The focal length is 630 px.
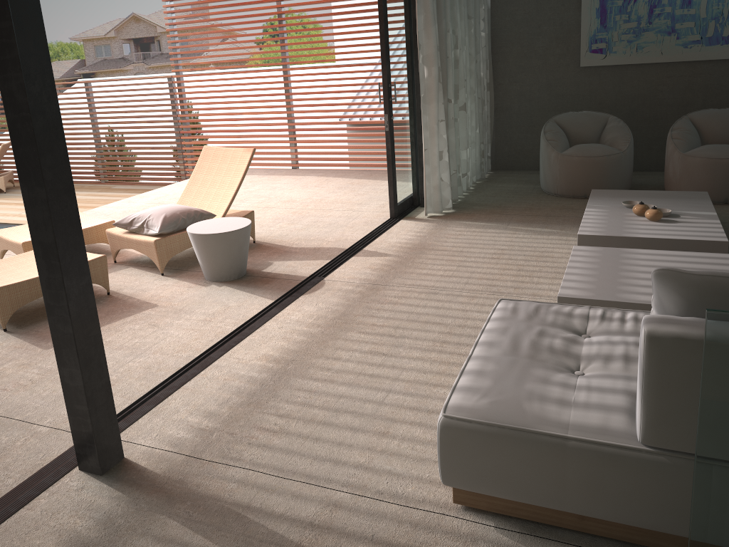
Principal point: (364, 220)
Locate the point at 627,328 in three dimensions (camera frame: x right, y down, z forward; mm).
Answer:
(1044, 429, 2497)

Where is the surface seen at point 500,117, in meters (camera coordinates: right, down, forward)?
(1.70, -1.29, 7.84)

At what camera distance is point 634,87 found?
7.16m

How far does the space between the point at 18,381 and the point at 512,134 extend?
613 centimetres

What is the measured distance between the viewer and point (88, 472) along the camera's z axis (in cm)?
248

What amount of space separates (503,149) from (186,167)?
5.13 meters

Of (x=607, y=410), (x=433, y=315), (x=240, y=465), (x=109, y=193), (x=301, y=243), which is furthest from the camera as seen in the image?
(x=109, y=193)

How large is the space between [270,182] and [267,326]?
4773mm

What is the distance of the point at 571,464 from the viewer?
1893 millimetres

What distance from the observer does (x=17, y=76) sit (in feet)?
6.82

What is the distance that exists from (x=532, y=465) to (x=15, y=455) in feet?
7.00

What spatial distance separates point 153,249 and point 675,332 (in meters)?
3.96

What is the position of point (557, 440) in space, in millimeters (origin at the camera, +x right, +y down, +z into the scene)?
(583, 665, 1905)

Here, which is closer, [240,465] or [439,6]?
[240,465]

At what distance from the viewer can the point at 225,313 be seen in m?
4.03

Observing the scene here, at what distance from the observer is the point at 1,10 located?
80.0 inches

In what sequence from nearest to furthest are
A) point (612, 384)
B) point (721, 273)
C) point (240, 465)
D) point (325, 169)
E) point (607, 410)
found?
point (721, 273), point (607, 410), point (612, 384), point (240, 465), point (325, 169)

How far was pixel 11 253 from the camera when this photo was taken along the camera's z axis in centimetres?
575

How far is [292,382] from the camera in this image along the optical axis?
307 cm

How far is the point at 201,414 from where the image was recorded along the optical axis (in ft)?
9.33

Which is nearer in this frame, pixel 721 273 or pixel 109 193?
pixel 721 273

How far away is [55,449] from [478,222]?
3.92 meters

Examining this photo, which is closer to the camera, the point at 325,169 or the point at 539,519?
the point at 539,519
